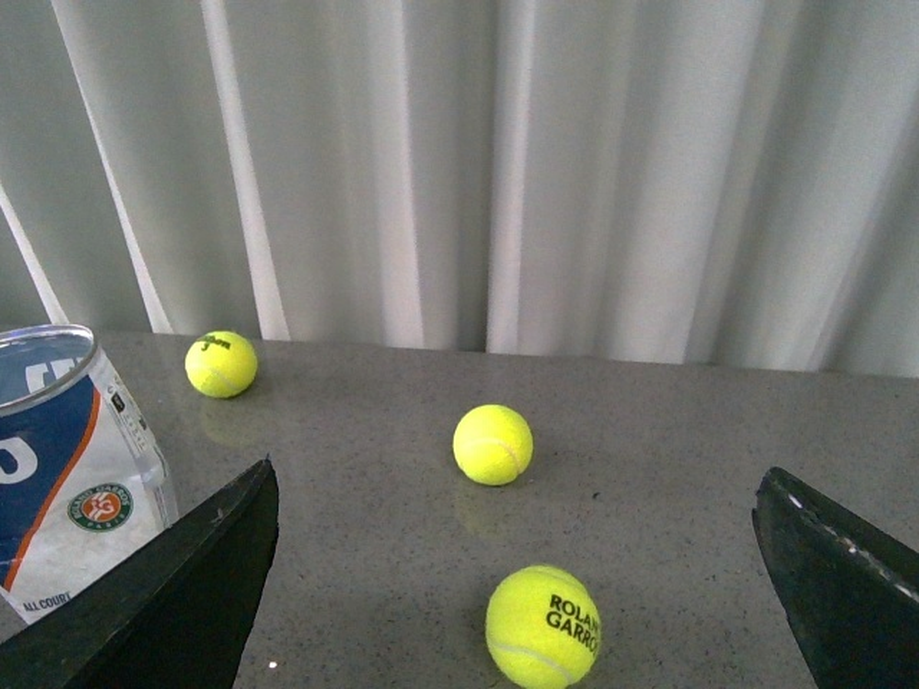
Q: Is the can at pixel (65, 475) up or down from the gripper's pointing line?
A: In the end effector's frame, pointing straight at the can at pixel (65, 475) requires the gripper to move down.
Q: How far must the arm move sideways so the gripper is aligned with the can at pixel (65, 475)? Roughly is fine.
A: The side-to-side move that centers the gripper on the can at pixel (65, 475) is 18 cm left.
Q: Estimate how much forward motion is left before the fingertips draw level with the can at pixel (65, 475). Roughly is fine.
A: The forward offset of the can at pixel (65, 475) from the gripper's fingertips along the approach axis is 11 cm.
